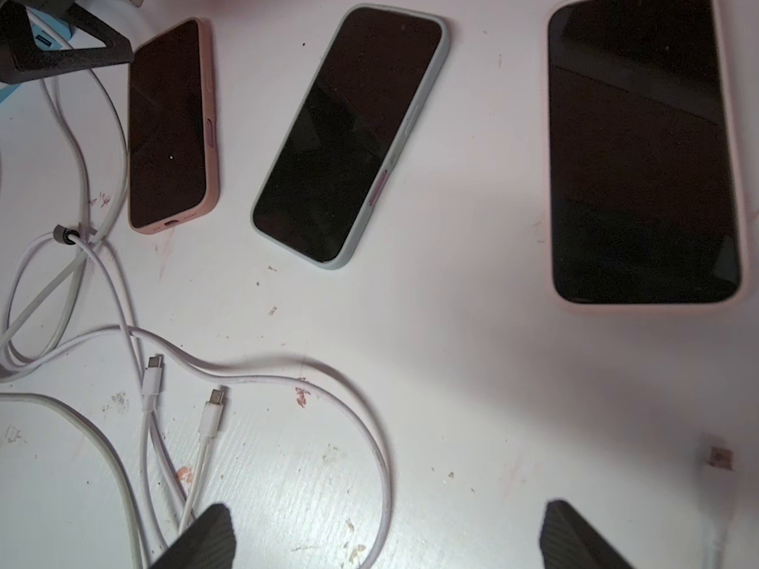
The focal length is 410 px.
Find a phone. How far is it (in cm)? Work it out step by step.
Location: (378, 70)
Opposite edges: (292, 251), (407, 10)
Size in pixels = √((407 − 292)² + (251 − 10)²) = 267 px
Real size ≈ 15.2 cm
Distance from the camera = focal length × real size / size in pixels = 410 × 15.2 / 267 = 23.3 cm
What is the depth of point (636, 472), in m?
0.17
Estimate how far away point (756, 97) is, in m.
0.18
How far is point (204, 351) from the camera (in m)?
0.26
